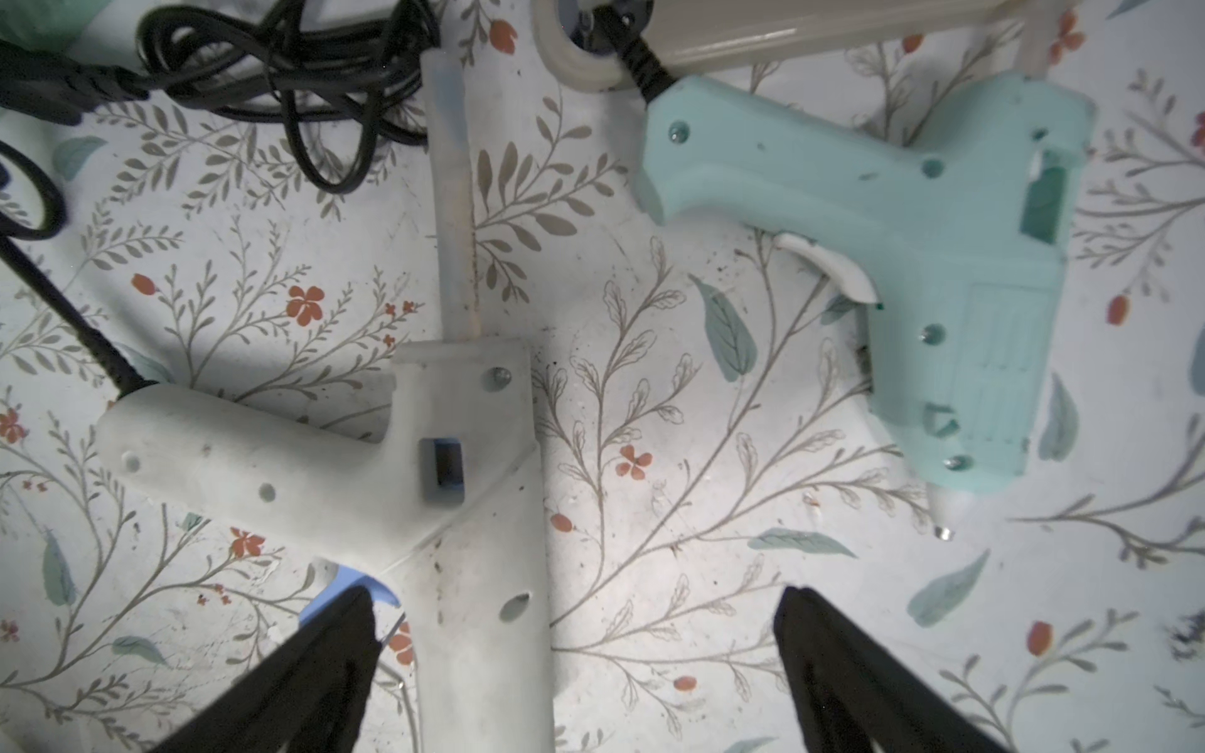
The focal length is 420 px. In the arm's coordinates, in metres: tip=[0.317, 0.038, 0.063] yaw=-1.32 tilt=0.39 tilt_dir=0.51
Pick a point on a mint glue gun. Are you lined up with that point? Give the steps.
Mint glue gun: at (935, 226)
Going straight down, the gripper lands at: (603, 506)
Offset right in the picture ~ 0.086 m
Offset up in the picture ~ 0.084 m
Picture right, in the arm's axes = (cos(yaw), sin(yaw)) = (cos(-1.32), sin(-1.32)) = (0.248, -0.969)
Picture up, in the arm's axes = (-sin(yaw), cos(yaw)) = (0.969, 0.248)
Move = offset right * picture right + offset up * picture up = 0.086 * (0.248, -0.969) + 0.084 * (0.969, 0.248) = (0.103, -0.063) m
New position = tip + move = (0.317, 0.038) + (0.103, -0.063) = (0.420, -0.025) m
Distance to move = sqrt(0.103**2 + (-0.063)**2) = 0.121 m
Lined up (within 0.02 m)? 0.121 >= 0.02, so no
